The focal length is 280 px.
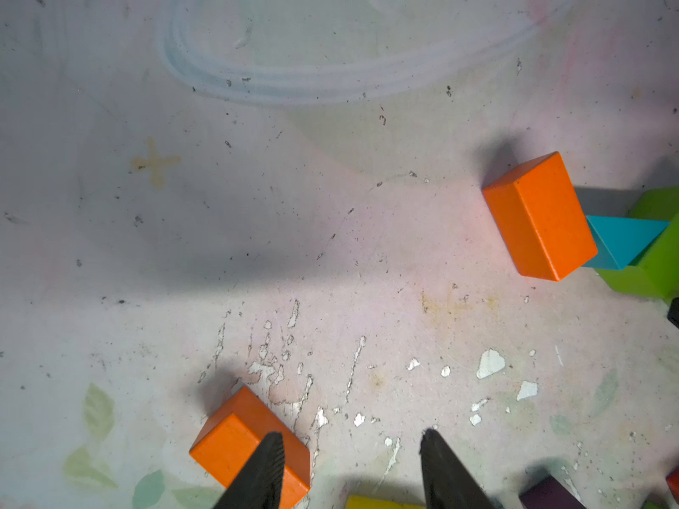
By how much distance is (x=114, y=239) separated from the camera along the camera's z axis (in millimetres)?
159

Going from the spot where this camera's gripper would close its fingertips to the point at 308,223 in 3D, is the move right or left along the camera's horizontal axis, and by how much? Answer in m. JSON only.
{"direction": "left", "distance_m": 0.022}

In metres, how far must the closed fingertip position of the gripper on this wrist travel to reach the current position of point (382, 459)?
0.115

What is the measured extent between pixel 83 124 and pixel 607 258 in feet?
0.956

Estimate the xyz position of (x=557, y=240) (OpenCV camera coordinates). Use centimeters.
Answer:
(11.9, -0.7, 15.0)

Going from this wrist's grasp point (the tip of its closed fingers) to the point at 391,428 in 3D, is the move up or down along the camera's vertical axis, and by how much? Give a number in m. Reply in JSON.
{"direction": "down", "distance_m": 0.052}

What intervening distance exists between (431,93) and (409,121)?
20 millimetres

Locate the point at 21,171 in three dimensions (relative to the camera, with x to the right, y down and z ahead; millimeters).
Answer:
(-159, -39, 153)

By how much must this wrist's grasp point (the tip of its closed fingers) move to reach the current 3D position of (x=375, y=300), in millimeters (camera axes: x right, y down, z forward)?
(17, -27, 80)

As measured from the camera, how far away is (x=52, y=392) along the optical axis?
16.1 centimetres

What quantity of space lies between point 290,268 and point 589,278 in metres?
0.199

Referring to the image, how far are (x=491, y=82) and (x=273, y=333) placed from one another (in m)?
0.191

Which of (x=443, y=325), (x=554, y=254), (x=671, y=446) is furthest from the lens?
(x=671, y=446)

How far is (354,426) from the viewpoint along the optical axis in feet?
0.581

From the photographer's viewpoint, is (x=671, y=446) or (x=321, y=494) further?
(x=671, y=446)

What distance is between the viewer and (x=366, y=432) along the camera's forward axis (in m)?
0.178

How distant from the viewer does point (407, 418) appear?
0.180 m

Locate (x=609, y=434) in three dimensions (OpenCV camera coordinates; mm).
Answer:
(201, 125, 196)

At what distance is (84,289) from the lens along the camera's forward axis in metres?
0.159

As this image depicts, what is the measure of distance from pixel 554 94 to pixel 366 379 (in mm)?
203

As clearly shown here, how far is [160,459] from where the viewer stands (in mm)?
168

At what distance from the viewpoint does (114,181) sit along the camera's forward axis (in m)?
0.157

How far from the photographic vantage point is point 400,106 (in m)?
0.167

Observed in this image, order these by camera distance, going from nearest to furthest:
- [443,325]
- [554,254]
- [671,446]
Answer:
[554,254] < [443,325] < [671,446]

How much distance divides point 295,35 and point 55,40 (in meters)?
0.115

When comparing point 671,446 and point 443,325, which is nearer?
point 443,325

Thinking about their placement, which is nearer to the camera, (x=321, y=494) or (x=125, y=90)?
(x=125, y=90)
